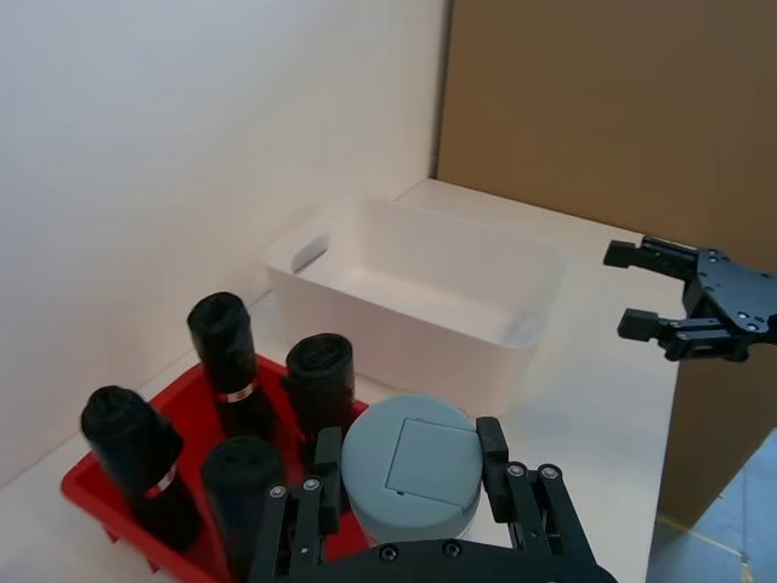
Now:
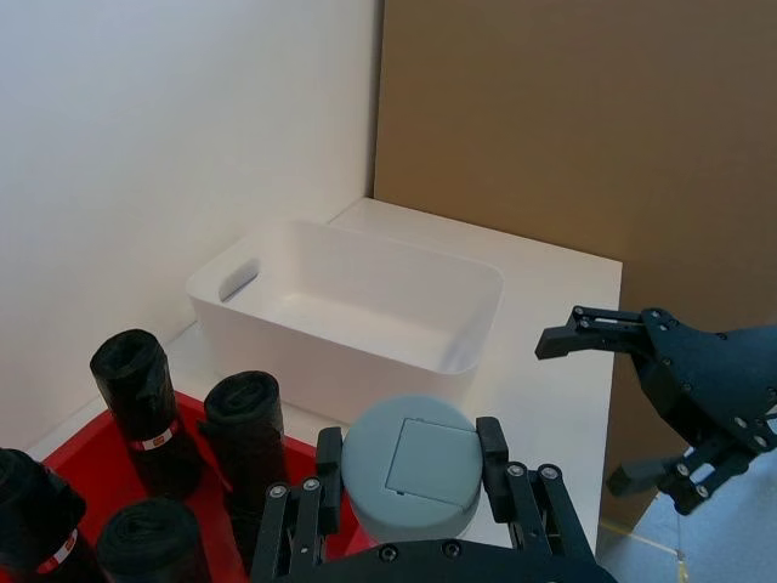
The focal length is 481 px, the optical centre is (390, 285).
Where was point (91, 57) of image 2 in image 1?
[187, 43]
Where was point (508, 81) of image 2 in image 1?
[580, 59]
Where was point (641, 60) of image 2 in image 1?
[729, 32]
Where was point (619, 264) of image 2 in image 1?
hidden
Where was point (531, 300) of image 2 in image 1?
[595, 283]
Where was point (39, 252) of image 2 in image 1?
[139, 221]
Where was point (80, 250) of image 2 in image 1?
[172, 221]
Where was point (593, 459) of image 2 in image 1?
[653, 442]
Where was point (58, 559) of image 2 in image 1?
[161, 487]
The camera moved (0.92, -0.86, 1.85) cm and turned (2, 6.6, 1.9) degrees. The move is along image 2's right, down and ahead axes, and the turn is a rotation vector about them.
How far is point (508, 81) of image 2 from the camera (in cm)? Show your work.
Same point in image 1: (580, 59)
Lens distortion: small
Corrected for the turn = (580, 59) rotated by (-2, -6.6, -1.9) degrees = (509, 82)
Disparity in x = 509 - 508 = 1 px, too small to triangulate
Depth ~ 77.5 cm
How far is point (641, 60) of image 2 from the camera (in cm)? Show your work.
Same point in image 1: (729, 32)
Lens distortion: small
Corrected for the turn = (729, 32) rotated by (-2, -6.6, -1.9) degrees = (640, 60)
Disparity in x = 640 - 641 = -1 px, too small to triangulate
Depth ~ 68.8 cm
